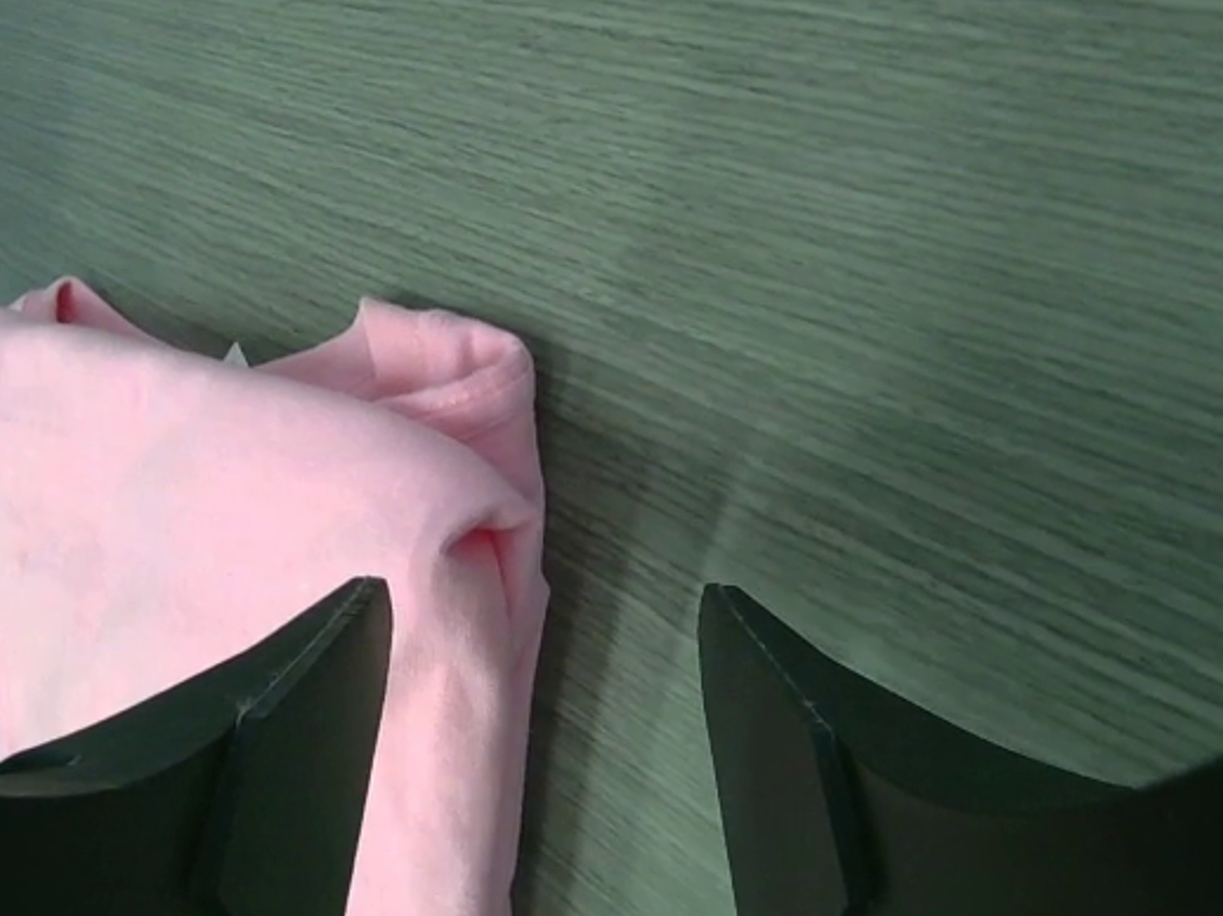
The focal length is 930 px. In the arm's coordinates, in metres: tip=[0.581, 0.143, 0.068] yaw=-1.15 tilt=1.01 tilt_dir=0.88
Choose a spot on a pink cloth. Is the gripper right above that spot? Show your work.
Pink cloth: at (166, 499)
Spot straight below the gripper: (671, 579)
Gap right in the image ≈ -0.126 m
Gap up in the image ≈ 0.014 m
Image right, in the arm's axes = (cos(yaw), sin(yaw)) = (cos(-1.15), sin(-1.15)) = (0.408, -0.913)
Image up, in the arm's axes = (-sin(yaw), cos(yaw)) = (0.913, 0.408)
Move = gap right · image right + gap up · image up = -0.126 · (0.408, -0.913) + 0.014 · (0.913, 0.408) = (-0.039, 0.121) m
New position = tip + move = (0.581, 0.143) + (-0.039, 0.121) = (0.542, 0.264) m
Distance to move = √((-0.039)² + 0.121²) = 0.127 m
Lined up (within 0.02 m)? 0.127 ≥ 0.02, so no
